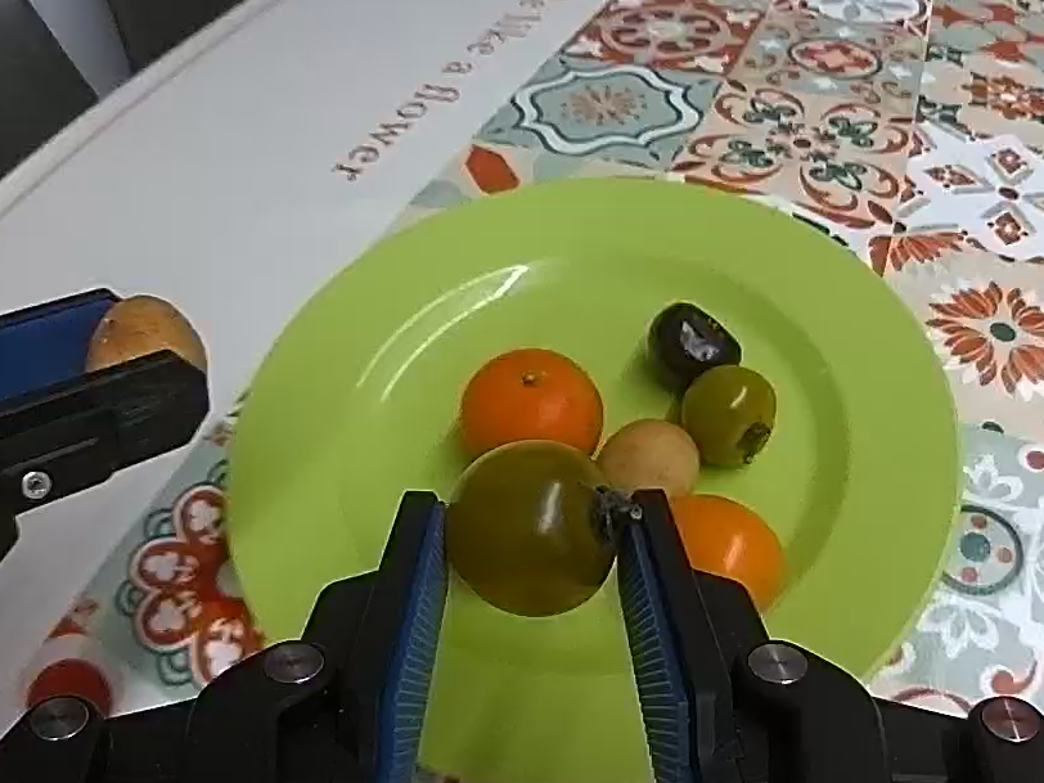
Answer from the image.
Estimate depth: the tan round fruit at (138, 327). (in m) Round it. 0.15 m.
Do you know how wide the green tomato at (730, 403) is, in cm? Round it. Looks like 3 cm.
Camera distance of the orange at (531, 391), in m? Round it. Approximately 0.22 m.
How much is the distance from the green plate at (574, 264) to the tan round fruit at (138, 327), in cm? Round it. About 17 cm, straight-line.
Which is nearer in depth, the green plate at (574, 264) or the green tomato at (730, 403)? The green tomato is nearer.
